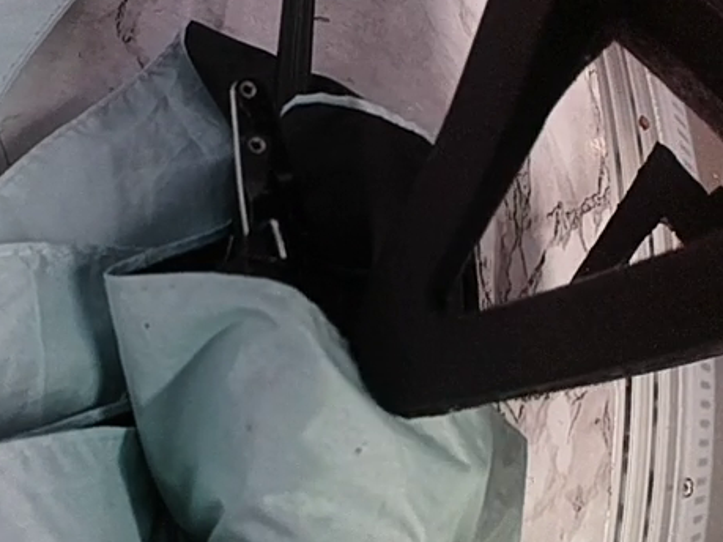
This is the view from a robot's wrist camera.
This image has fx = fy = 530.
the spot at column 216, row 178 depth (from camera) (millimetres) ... 109
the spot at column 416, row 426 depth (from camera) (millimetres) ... 76
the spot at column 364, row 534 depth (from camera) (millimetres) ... 67
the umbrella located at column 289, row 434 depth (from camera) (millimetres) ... 66
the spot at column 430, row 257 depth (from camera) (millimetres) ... 65
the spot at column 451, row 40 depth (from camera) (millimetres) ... 178
